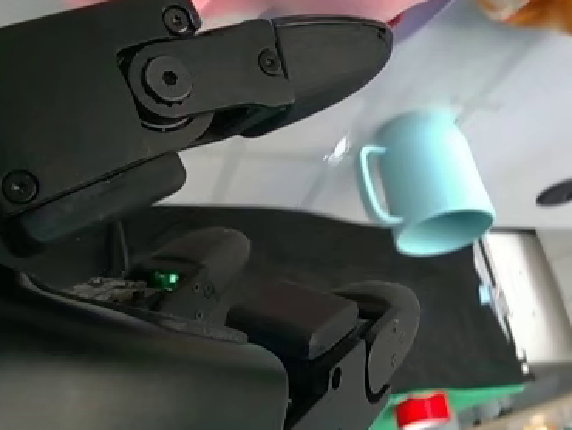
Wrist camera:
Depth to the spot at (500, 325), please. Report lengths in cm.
Approximately 110.8 centimetres.
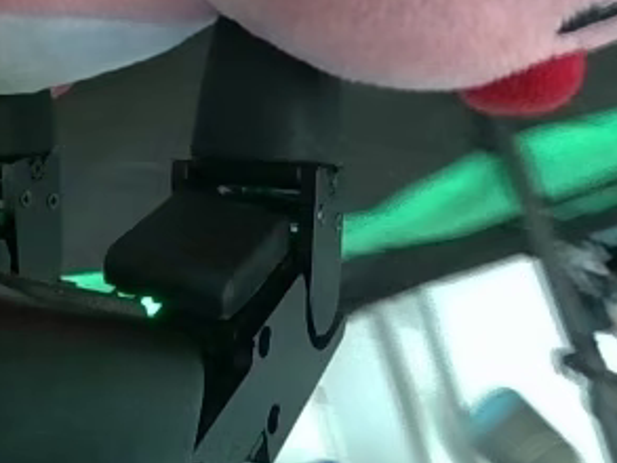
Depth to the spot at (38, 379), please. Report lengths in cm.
Approximately 7.1 centimetres.
